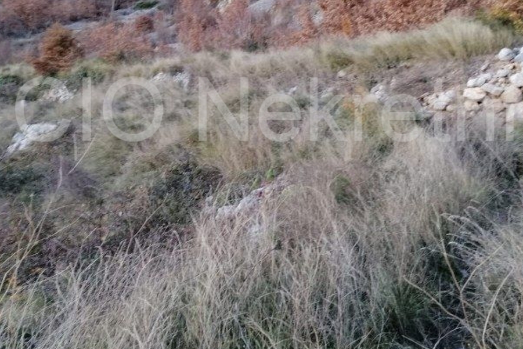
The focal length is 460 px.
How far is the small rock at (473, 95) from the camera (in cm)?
573.8
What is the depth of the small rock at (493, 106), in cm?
552.0
